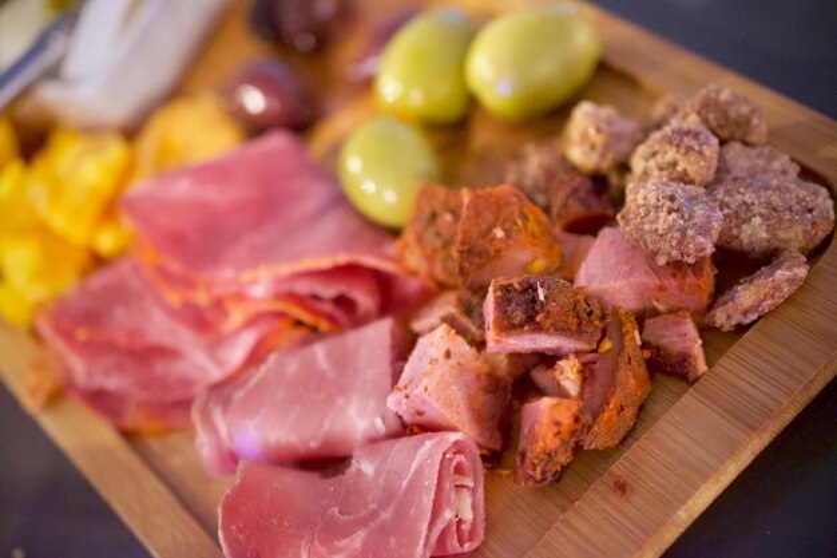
Checking point (229, 133) against the cubed meat piece seen at (643, 279), the one with less depth is the cubed meat piece seen at (643, 279).
Between the cubed meat piece seen at (643, 279) and point (507, 447), the distance is 0.045 m.
The green olive seen at (427, 68) appears at a camera distance of 0.306 m.
The breaded meat chunk seen at (615, 384) sits 0.237 m from the camera.
The dark purple olive seen at (272, 97) has a depth from the camera of 0.334 m.
The photo places the sliced ham seen at (268, 238) at a depth of 0.305 m.
From the viewpoint of this photo, point (238, 26) is 0.371 m away.
The z-distance from the camera to point (806, 72) is 0.310 m.
